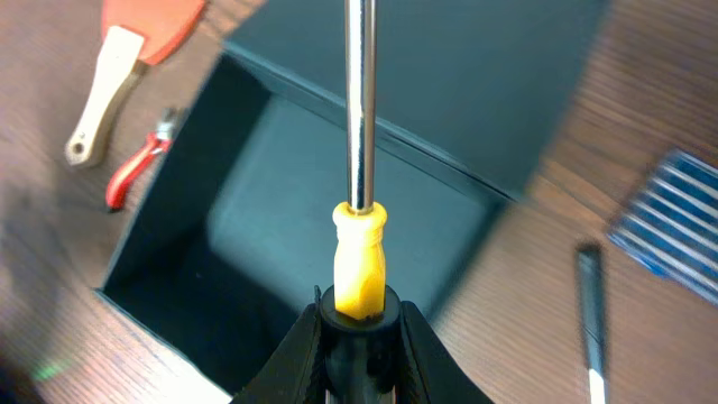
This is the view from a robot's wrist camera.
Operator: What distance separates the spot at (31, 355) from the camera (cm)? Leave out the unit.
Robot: 34
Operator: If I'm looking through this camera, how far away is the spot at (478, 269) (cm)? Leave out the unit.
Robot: 27
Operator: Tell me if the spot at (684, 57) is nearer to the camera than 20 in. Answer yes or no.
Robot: yes
